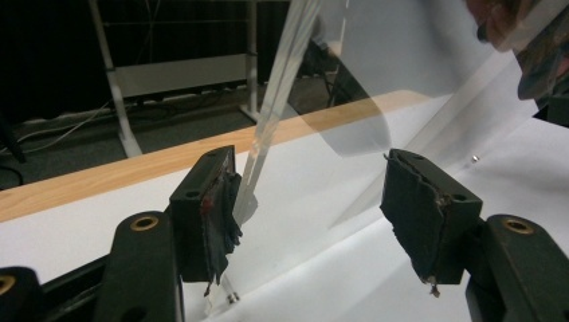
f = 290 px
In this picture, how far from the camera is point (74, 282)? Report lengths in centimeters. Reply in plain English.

The camera sees point (74, 282) at a depth of 6.1 cm.

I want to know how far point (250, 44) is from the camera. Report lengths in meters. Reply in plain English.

Seen from the camera, point (250, 44) lies at a depth of 1.758 m.

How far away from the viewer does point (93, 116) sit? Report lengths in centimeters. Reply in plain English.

Relative to the camera, point (93, 116) sits at a depth of 175.9 cm.

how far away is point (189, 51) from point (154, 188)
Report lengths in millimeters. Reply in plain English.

The real-world distance between point (154, 188) and point (189, 51) is approximately 1987 mm.

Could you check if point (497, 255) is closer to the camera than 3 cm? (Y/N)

N

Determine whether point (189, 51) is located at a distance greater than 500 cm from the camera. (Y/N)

N

